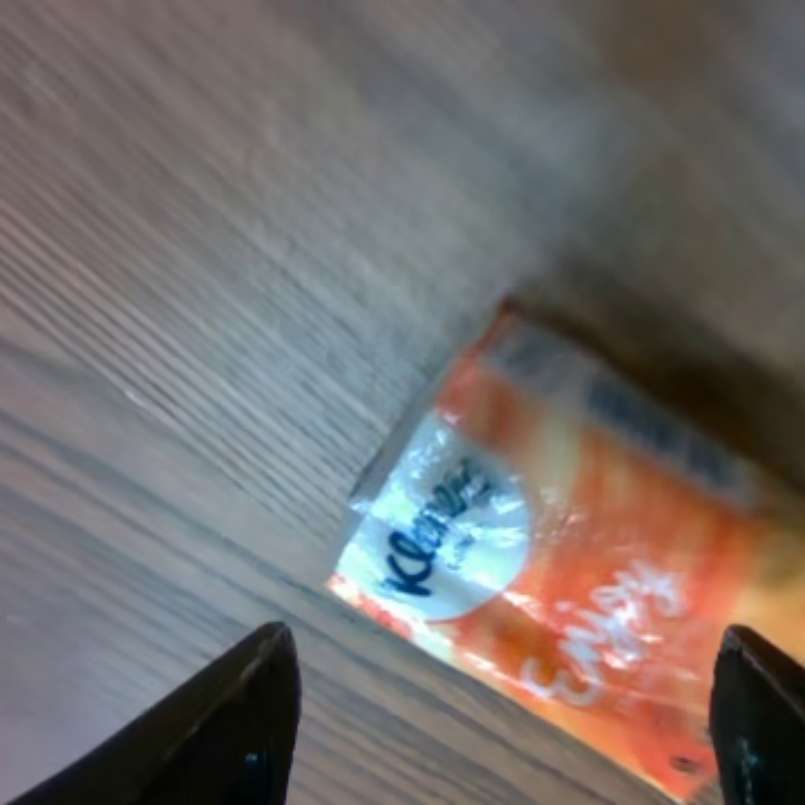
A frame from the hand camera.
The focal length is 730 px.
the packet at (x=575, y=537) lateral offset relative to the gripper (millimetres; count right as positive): 10
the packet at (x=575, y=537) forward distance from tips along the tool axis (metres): 0.012
